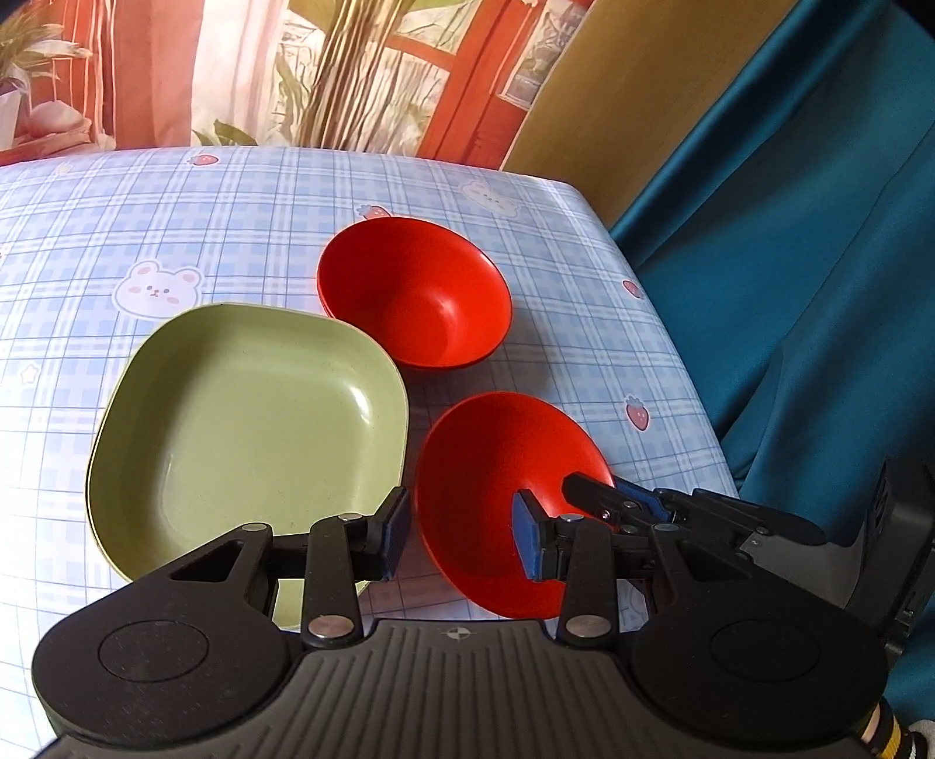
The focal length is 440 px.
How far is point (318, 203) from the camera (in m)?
0.314
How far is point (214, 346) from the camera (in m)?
0.207
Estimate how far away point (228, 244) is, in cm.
26.4
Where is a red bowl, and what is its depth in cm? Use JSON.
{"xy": [423, 291], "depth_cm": 28.6}
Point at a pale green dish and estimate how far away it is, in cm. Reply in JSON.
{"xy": [241, 414], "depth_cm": 20.8}
